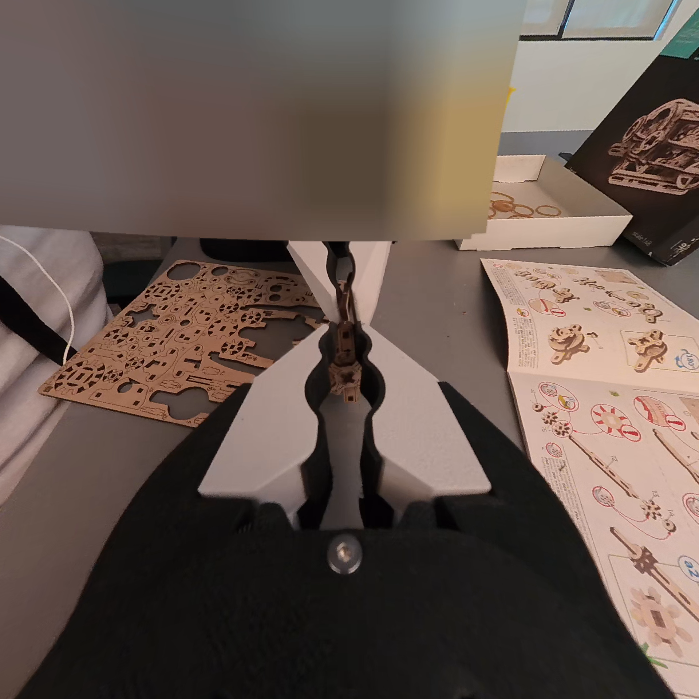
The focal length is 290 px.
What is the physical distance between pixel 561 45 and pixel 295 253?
3.252 meters

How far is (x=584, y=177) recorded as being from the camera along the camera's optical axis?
14.18 inches

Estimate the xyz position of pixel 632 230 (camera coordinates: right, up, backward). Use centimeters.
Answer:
(28.8, 12.1, -29.8)

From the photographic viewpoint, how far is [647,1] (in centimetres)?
200.7

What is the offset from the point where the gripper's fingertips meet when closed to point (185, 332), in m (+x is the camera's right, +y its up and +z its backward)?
(-0.130, 0.000, -0.082)

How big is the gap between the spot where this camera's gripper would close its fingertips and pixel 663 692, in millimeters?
136

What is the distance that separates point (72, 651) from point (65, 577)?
144 millimetres

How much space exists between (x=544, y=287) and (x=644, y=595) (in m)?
0.210

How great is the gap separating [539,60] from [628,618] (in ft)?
10.718

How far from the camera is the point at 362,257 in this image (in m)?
0.160

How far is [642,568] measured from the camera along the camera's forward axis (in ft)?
0.447

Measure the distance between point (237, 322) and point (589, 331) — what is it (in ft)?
0.880

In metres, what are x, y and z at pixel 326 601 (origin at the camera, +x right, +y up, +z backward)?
(-0.004, -0.038, -0.045)

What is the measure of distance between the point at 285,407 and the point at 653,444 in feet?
0.724

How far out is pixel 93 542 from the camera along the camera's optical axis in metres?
0.145

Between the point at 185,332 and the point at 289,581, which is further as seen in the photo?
the point at 185,332

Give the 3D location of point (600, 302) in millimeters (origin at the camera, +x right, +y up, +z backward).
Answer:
(204, 38, -238)

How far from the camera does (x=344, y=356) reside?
0.153 meters

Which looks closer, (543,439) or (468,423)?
(468,423)

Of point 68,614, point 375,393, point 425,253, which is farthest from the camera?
point 425,253

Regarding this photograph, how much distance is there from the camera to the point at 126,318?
0.245 meters

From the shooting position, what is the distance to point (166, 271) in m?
0.289

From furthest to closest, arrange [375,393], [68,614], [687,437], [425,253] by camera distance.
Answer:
1. [425,253]
2. [687,437]
3. [68,614]
4. [375,393]

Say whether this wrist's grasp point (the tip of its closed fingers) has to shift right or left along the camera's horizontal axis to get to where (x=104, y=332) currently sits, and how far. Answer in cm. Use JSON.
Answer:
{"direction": "left", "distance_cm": 19.5}

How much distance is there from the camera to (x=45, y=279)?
208 mm

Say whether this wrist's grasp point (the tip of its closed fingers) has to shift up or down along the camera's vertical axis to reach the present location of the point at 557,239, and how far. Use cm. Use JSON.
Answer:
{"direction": "up", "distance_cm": 10.3}

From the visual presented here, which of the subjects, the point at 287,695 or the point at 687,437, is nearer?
the point at 287,695
